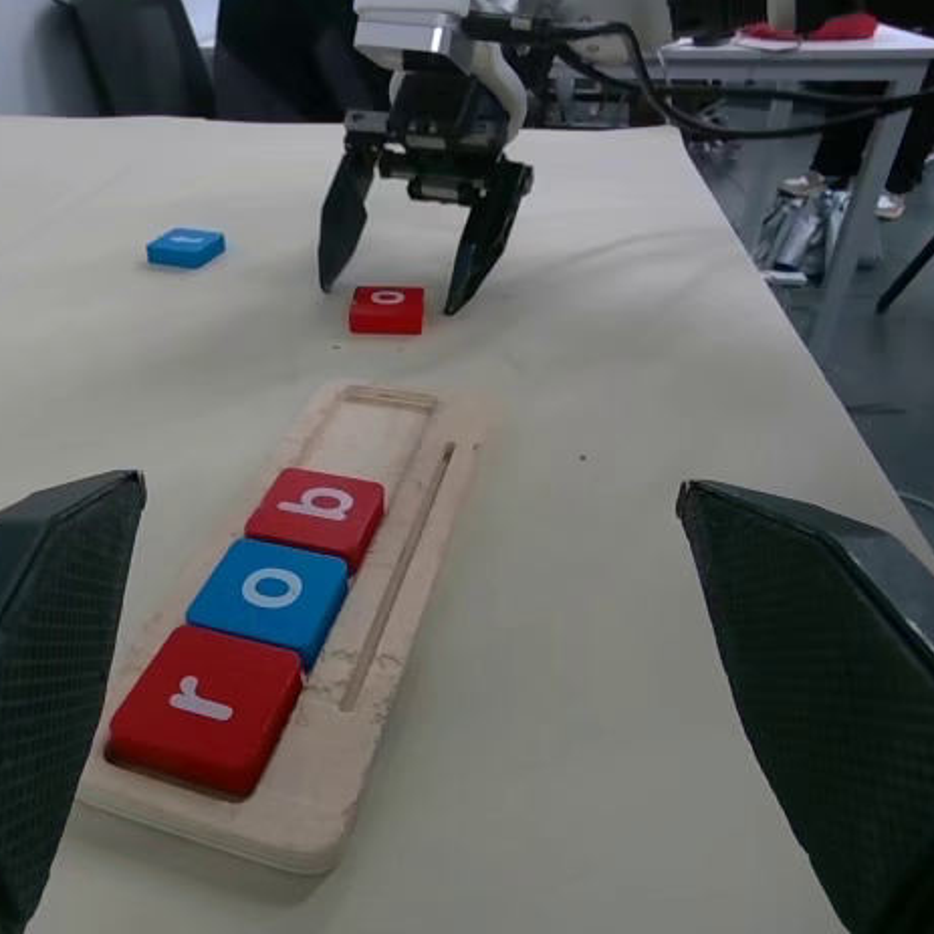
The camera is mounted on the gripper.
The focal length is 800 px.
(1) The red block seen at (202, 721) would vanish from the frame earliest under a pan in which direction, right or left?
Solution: right
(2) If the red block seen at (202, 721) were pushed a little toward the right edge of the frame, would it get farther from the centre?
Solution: no
